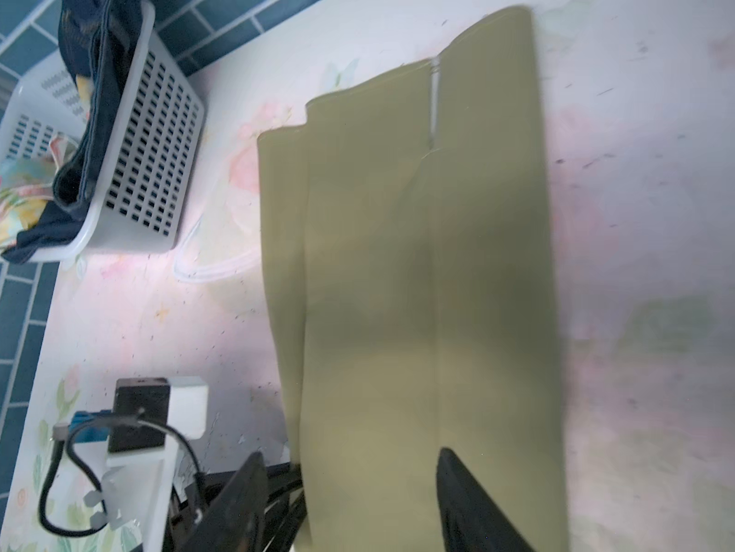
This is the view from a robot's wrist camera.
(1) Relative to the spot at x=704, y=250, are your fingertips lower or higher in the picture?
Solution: Lower.
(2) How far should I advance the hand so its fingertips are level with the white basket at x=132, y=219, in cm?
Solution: Approximately 25.9 centimeters.
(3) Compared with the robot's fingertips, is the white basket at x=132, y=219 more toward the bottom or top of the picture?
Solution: Top.
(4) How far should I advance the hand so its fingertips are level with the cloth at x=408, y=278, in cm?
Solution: Approximately 16.2 centimeters.
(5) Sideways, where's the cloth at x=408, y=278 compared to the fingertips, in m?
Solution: Right: 0.052 meters.
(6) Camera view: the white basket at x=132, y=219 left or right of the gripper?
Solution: Left.
